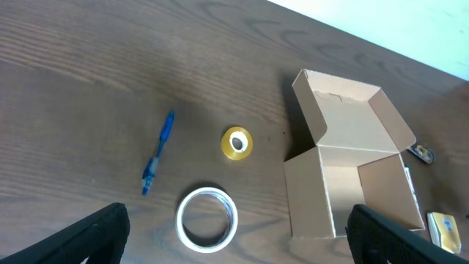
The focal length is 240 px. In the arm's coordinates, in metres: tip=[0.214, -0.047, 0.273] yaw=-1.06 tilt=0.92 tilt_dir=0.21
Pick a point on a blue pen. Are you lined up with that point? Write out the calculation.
Blue pen: pixel (149, 173)
Spot straight below the gripper: (160, 229)
Gap right in the picture: about -0.026 m
Gap up in the picture: about 0.076 m
Picture right, in the arm's axes = (cos(yaw), sin(yaw)) = (cos(-1.06), sin(-1.06)) = (0.489, -0.872)
Picture up, in the arm's axes = (-sin(yaw), cos(yaw)) = (0.872, 0.489)
Move = gap right * picture right + gap up * picture up = -0.026 * (0.489, -0.872) + 0.076 * (0.872, 0.489) = (0.054, 0.060) m
Goal = tip + move = (0.214, -0.047) + (0.054, 0.060) = (0.268, 0.013) m
Length of the move = sqrt(0.054^2 + 0.060^2) = 0.081 m
Lined up (within 0.02 m)? 0.081 >= 0.02, so no
